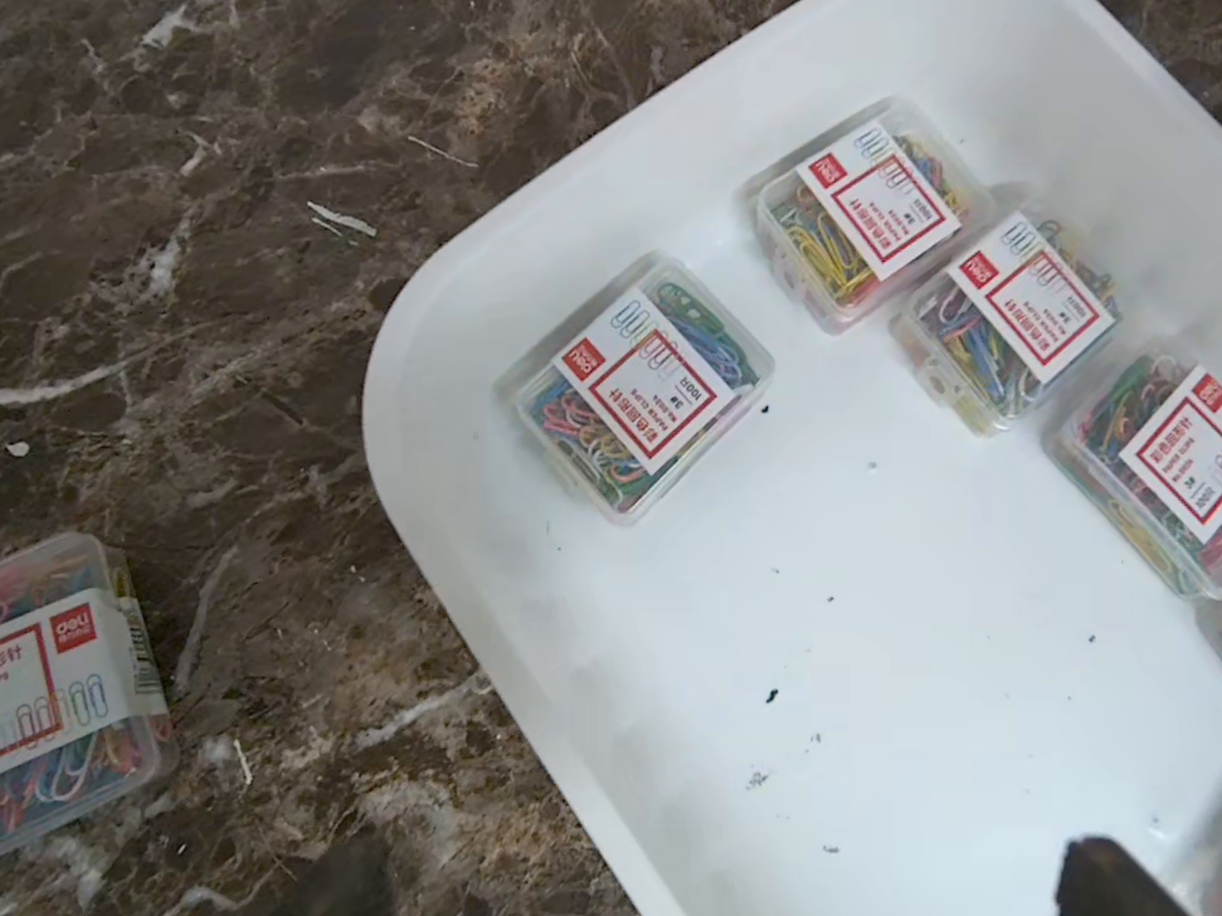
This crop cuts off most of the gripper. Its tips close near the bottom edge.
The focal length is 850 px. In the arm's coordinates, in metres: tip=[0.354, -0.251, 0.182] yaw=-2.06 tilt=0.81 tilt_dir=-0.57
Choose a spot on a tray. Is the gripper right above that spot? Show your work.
Tray: at (835, 828)
Spot straight below the gripper: (671, 792)
Offset right in the image ≈ 0.049 m
Offset up in the image ≈ -0.010 m
Image right, in the arm's axes = (cos(yaw), sin(yaw)) = (cos(-2.06), sin(-2.06)) = (-0.470, -0.883)
Image up, in the arm's axes = (-sin(yaw), cos(yaw)) = (0.883, -0.470)
Move = offset right × image right + offset up × image up = 0.049 × (-0.470, -0.883) + (-0.010) × (0.883, -0.470) = (-0.032, -0.039) m
Target = tip + move = (0.354, -0.251) + (-0.032, -0.039) = (0.322, -0.290) m
Distance to move = √((-0.032)² + (-0.039)²) = 0.050 m
Lined up (within 0.02 m)? 0.050 ≥ 0.02, so no
